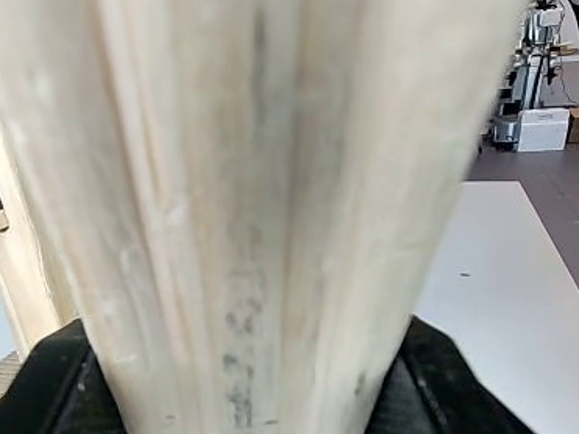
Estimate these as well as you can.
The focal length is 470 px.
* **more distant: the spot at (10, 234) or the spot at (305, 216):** the spot at (10, 234)
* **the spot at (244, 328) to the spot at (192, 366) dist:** 10 mm
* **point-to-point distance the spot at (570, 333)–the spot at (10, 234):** 366 mm
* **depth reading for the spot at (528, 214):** 573 mm
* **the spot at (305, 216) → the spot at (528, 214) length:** 582 mm
